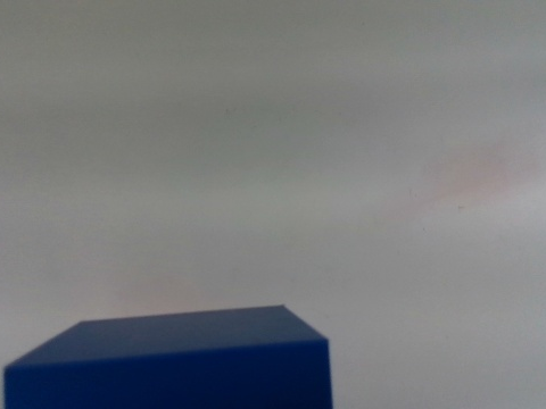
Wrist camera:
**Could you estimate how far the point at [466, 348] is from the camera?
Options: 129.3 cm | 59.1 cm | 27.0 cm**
27.0 cm

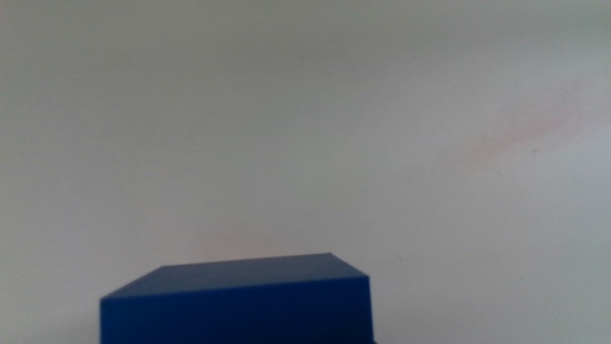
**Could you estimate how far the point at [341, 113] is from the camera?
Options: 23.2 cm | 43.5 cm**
23.2 cm

